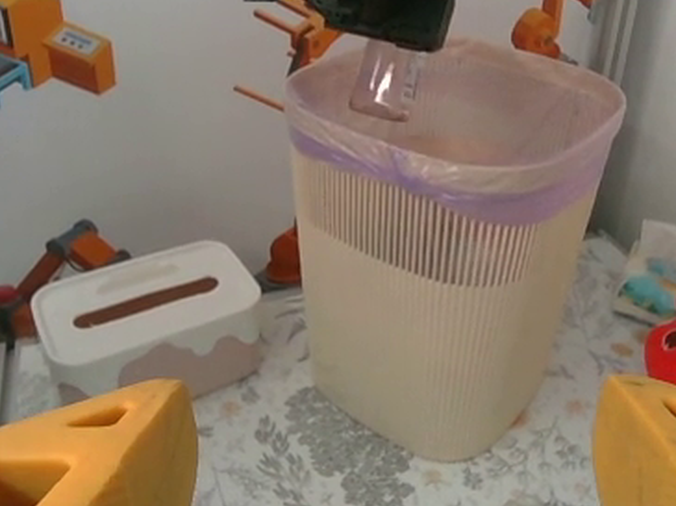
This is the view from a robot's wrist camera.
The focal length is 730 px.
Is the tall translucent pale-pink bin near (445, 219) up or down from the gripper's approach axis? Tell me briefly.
Shift down.
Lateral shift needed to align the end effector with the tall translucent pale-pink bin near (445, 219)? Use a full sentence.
The lateral shift required before the jaws line up with the tall translucent pale-pink bin near (445, 219) is 3.7 cm right.
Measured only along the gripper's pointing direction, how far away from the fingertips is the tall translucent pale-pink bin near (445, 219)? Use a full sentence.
The tall translucent pale-pink bin near (445, 219) lies ahead of the gripper tips, along the gripper axis, by 36.2 cm.
